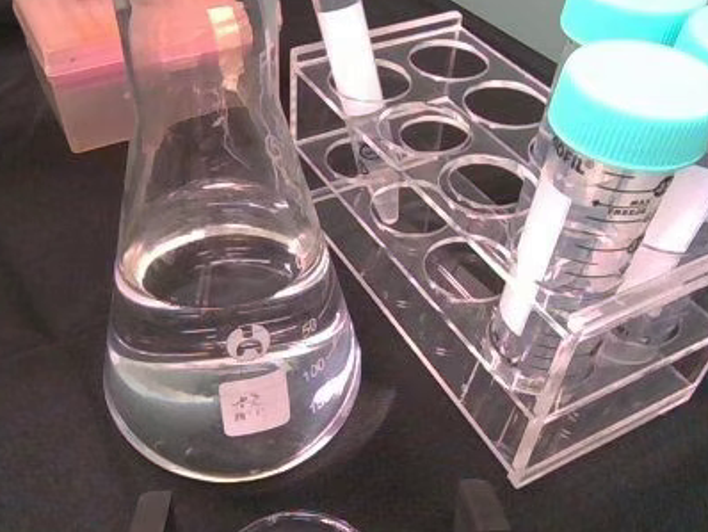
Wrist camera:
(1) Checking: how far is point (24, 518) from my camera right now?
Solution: ~0.200 meters.
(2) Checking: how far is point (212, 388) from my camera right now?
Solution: ~0.187 meters.
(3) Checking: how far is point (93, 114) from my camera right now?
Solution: ~0.323 meters.
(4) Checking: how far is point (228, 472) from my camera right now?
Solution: ~0.207 meters.
